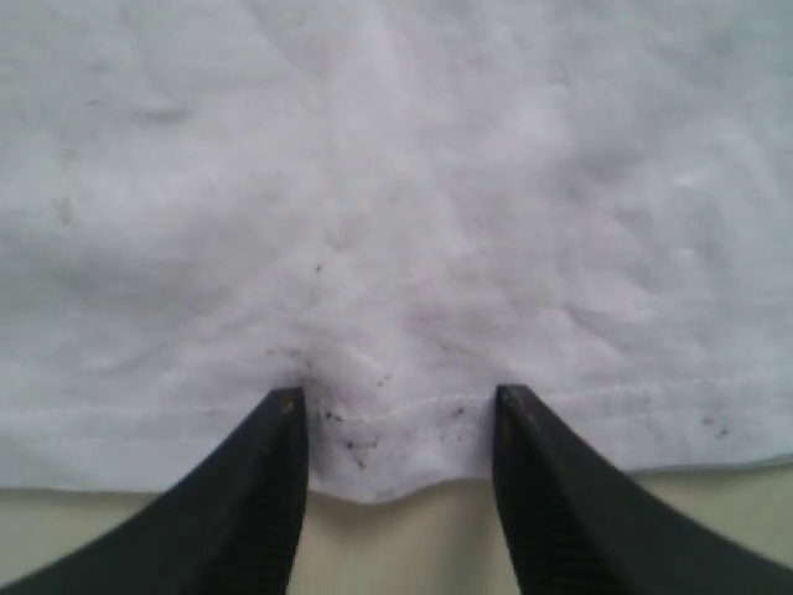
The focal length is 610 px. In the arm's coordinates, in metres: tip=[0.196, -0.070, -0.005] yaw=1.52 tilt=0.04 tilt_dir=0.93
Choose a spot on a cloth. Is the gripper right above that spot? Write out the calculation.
Cloth: pixel (398, 207)
Going straight down, the gripper lands at: (402, 429)
Offset right in the picture ≈ -0.001 m
Offset up in the picture ≈ 0.043 m
Picture right, in the arm's axes = (cos(yaw), sin(yaw)) = (cos(1.52), sin(1.52)) = (0.051, 0.999)
Picture up, in the arm's axes = (-sin(yaw), cos(yaw)) = (-0.999, 0.051)
Move = offset right · picture right + offset up · picture up = -0.001 · (0.051, 0.999) + 0.043 · (-0.999, 0.051) = (-0.043, 0.001) m
New position = tip + move = (0.196, -0.070) + (-0.043, 0.001) = (0.153, -0.069) m
Length of the move = √((-0.043)² + 0.001²) = 0.043 m
Lined up (within 0.02 m)? 0.043 ≥ 0.02, so no
